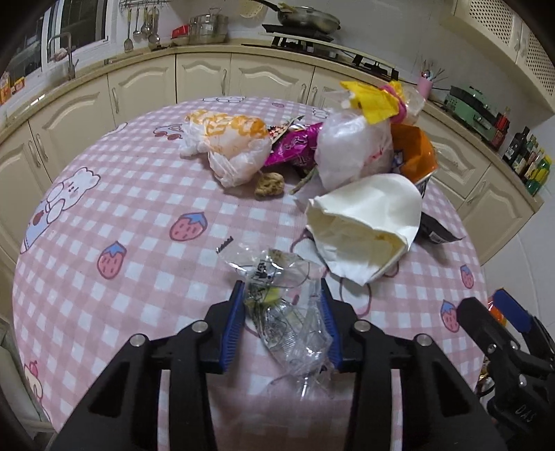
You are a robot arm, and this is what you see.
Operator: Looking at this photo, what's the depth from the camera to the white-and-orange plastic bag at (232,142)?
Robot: 15.7cm
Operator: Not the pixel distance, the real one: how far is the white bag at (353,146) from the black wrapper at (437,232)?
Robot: 12.4cm
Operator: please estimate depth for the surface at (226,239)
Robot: 14.9cm
